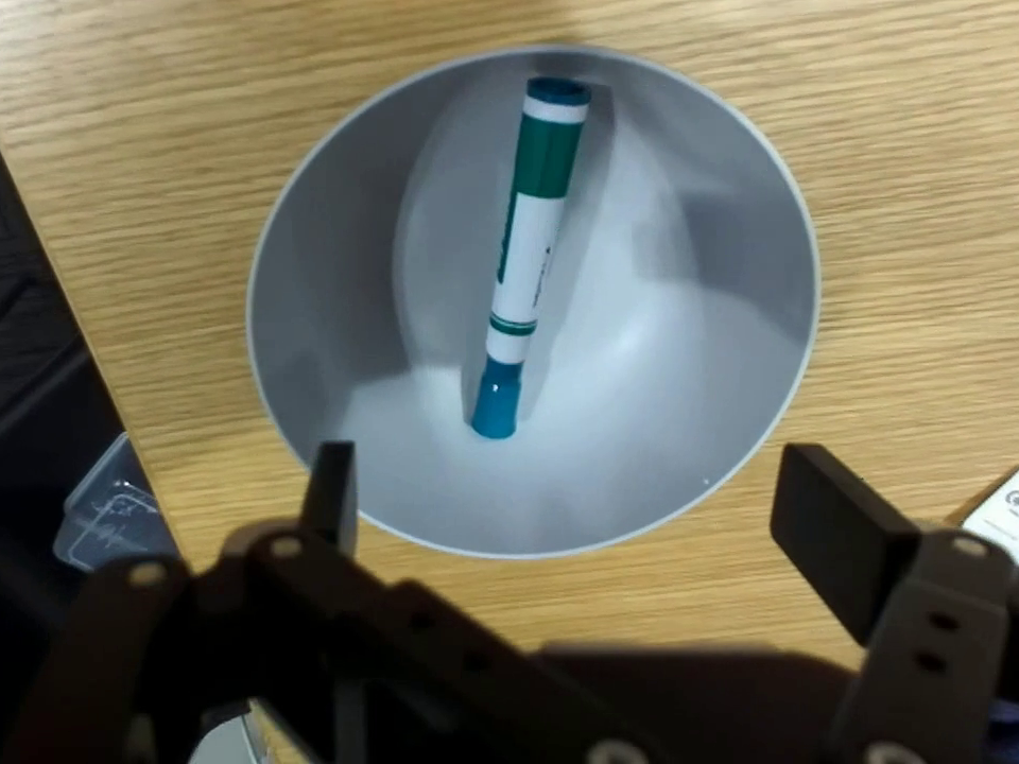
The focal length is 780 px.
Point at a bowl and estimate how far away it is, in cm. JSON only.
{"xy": [342, 287], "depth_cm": 27.8}
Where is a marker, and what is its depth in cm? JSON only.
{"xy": [527, 249], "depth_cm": 25.6}
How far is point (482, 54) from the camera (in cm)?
19.5
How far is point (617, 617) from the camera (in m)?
0.39
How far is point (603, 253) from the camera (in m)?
0.29
